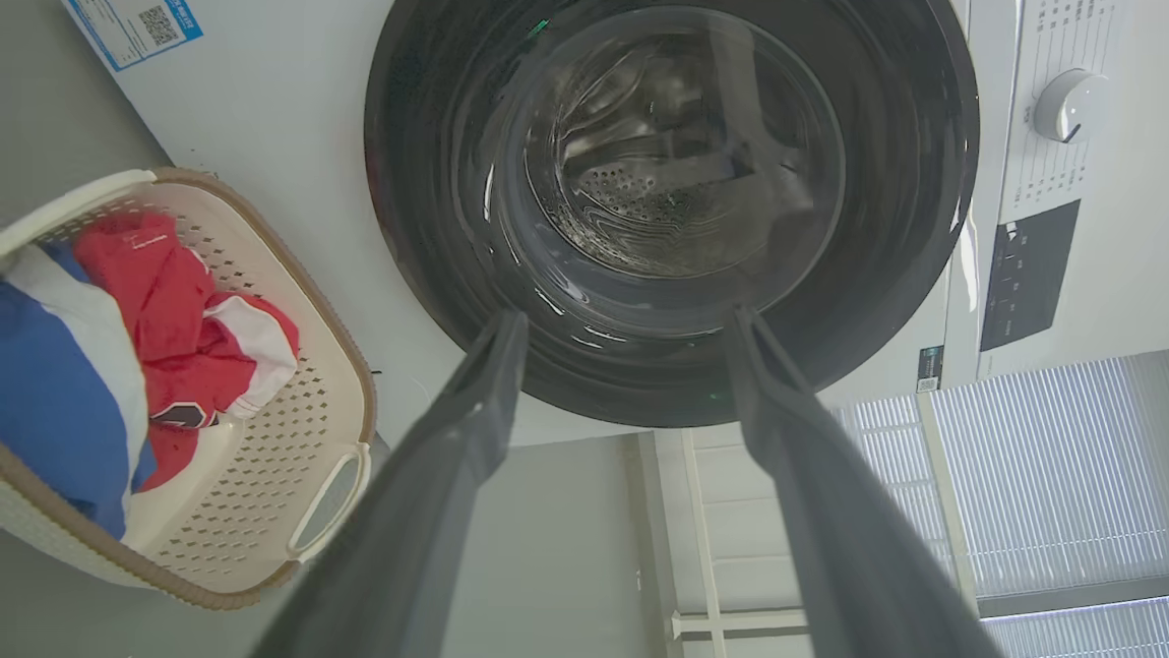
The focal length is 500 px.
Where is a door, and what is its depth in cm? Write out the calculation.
Position in the image: (427, 190)
Opposite edges: (370, 182), (974, 182)
Apparent span = 974 - 370 = 604 px
Real span ≈ 49.2 cm
Distance = focal length * real span / apparent span = 500 * 49.2 / 604 = 40.7 cm
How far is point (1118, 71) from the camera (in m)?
0.39
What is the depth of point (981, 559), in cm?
156.7
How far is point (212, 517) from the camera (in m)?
0.43
